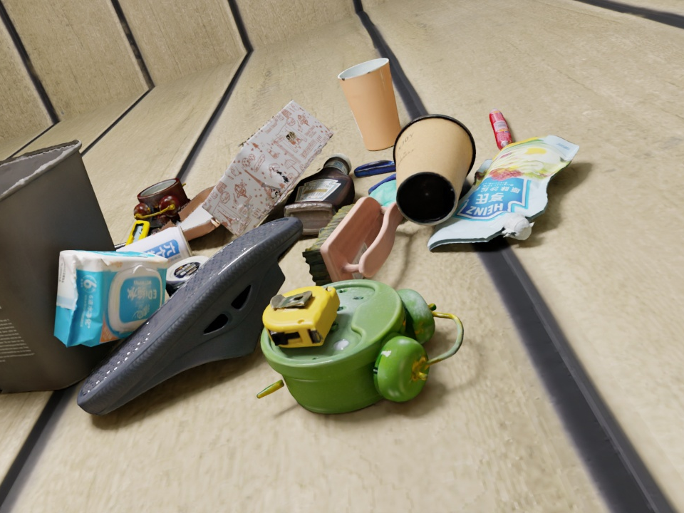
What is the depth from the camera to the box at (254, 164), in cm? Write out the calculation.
Edges: (301, 106), (186, 231)
Real size parallel to the image plane ≈ 24.0 cm
Apparent size = sqrt((301 - 186)^2 + (231 - 106)^2) = 170 px
Focal length ≈ 650 px
Depth = focal length * real size / apparent size = 650 * 24.0 / 170 = 91.8 cm
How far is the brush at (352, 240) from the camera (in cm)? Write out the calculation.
Edges: (394, 202), (321, 284)
Real size parallel to the image plane ≈ 11.3 cm
Apparent size = sqrt((394 - 321)^2 + (284 - 202)^2) = 110 px
Depth = focal length * real size / apparent size = 650 * 11.3 / 110 = 66.8 cm
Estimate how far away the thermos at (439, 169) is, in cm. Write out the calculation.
Edges: (432, 114), (432, 225)
Real size parallel to the image plane ≈ 12.1 cm
Apparent size = 225 - 114 = 111 px
Depth = focal length * real size / apparent size = 650 * 12.1 / 111 = 70.9 cm
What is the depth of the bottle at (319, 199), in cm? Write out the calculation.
Edges: (285, 216), (348, 158)
Real size parallel to the image plane ≈ 11.4 cm
Apparent size = sqrt((348 - 285)^2 + (216 - 158)^2) = 86 px
Depth = focal length * real size / apparent size = 650 * 11.4 / 86 = 86.2 cm
